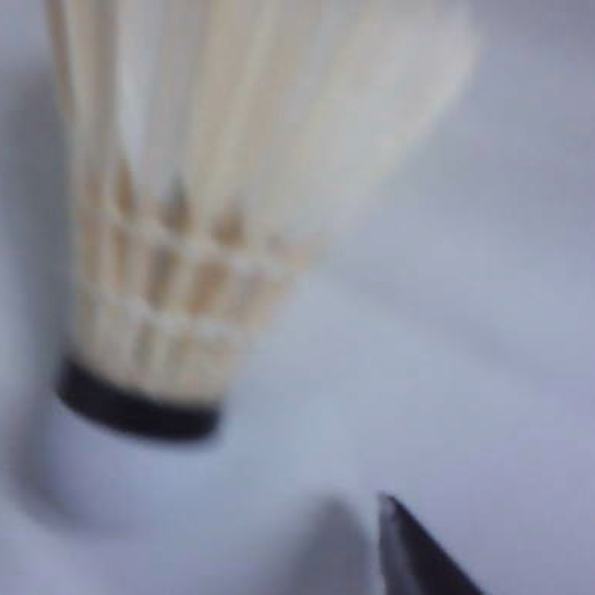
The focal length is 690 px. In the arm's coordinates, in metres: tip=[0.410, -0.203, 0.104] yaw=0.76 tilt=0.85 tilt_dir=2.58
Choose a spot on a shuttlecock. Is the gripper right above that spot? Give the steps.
Shuttlecock: at (193, 216)
Where the gripper would land: (219, 514)
Error right in the image ≈ 0.008 m, after correcting for the viewing angle (in raw pixels, the point is left of the landing spot)
Error up in the image ≈ 0.038 m
Image right, in the arm's axes = (cos(yaw), sin(yaw)) = (cos(0.76), sin(0.76)) = (0.725, 0.689)
Image up, in the arm's axes = (-sin(yaw), cos(yaw)) = (-0.689, 0.725)
Move = error right × image right + error up × image up = 0.008 × (0.725, 0.689) + 0.038 × (-0.689, 0.725) = (-0.020, 0.033) m
New position = tip + move = (0.410, -0.203) + (-0.020, 0.033) = (0.390, -0.170) m
Length of the move = √((-0.020)² + 0.033²) = 0.039 m
Lined up (within 0.02 m)? 0.039 ≥ 0.02, so no
